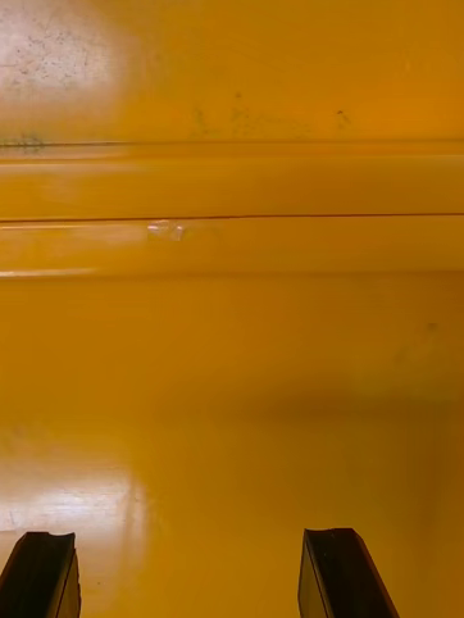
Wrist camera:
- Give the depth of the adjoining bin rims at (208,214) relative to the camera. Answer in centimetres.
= 13.0
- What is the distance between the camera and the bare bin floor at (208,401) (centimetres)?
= 21.8
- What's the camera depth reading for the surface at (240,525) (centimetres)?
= 23.9
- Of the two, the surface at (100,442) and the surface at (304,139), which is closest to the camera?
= surface at (304,139)
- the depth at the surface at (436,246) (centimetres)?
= 13.8
